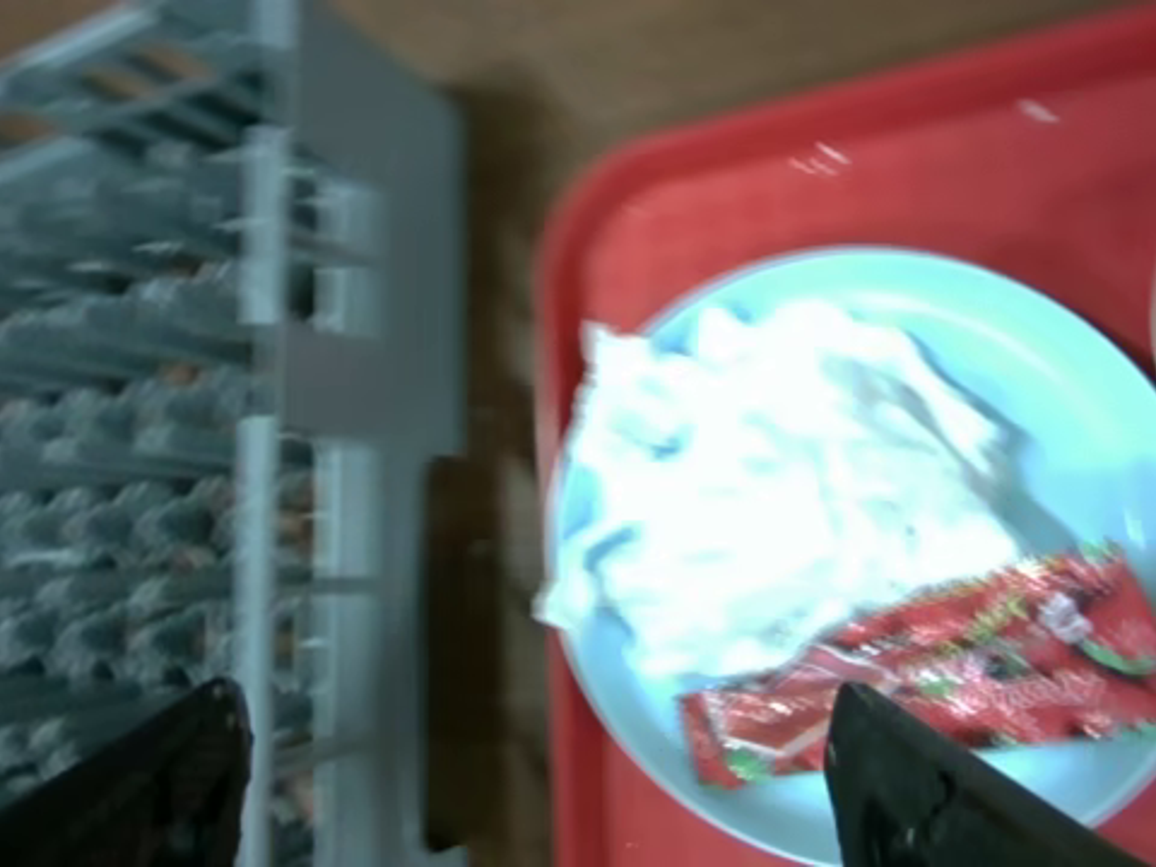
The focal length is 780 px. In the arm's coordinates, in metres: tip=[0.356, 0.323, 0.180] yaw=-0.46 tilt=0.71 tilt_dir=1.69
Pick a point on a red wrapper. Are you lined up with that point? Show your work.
Red wrapper: at (1022, 658)
Going straight down, the gripper lands at: (760, 620)
Error right in the image ≈ 0.068 m
Error up in the image ≈ -0.008 m
Image right, in the arm's axes = (cos(yaw), sin(yaw)) = (cos(-0.46), sin(-0.46)) = (0.896, -0.444)
Image up, in the arm's axes = (-sin(yaw), cos(yaw)) = (0.444, 0.896)
Move = error right × image right + error up × image up = 0.068 × (0.896, -0.444) + (-0.008) × (0.444, 0.896) = (0.057, -0.037) m
Target = tip + move = (0.356, 0.323) + (0.057, -0.037) = (0.413, 0.286) m
Length of the move = √(0.057² + (-0.037)²) = 0.068 m
Lined up (within 0.02 m)? 0.068 ≥ 0.02, so no
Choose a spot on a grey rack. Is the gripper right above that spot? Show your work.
Grey rack: at (119, 273)
Going straight down, the gripper lands at: (760, 620)
Error right in the image ≈ -0.320 m
Error up in the image ≈ 0.162 m
Image right, in the arm's axes = (cos(yaw), sin(yaw)) = (cos(-0.46), sin(-0.46)) = (0.896, -0.444)
Image up, in the arm's axes = (-sin(yaw), cos(yaw)) = (0.444, 0.896)
Move = error right × image right + error up × image up = -0.320 × (0.896, -0.444) + 0.162 × (0.444, 0.896) = (-0.215, 0.287) m
Target = tip + move = (0.356, 0.323) + (-0.215, 0.287) = (0.141, 0.610) m
Length of the move = √((-0.215)² + 0.287²) = 0.359 m
Lined up (within 0.02 m)? 0.359 ≥ 0.02, so no
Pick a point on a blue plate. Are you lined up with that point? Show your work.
Blue plate: at (1113, 482)
Going straight down, the gripper lands at: (760, 620)
Error right in the image ≈ 0.095 m
Error up in the image ≈ 0.039 m
Image right, in the arm's axes = (cos(yaw), sin(yaw)) = (cos(-0.46), sin(-0.46)) = (0.896, -0.444)
Image up, in the arm's axes = (-sin(yaw), cos(yaw)) = (0.444, 0.896)
Move = error right × image right + error up × image up = 0.095 × (0.896, -0.444) + 0.039 × (0.444, 0.896) = (0.102, -0.007) m
Target = tip + move = (0.356, 0.323) + (0.102, -0.007) = (0.458, 0.316) m
Length of the move = √(0.102² + (-0.007)²) = 0.102 m
Lined up (within 0.02 m)? 0.102 ≥ 0.02, so no
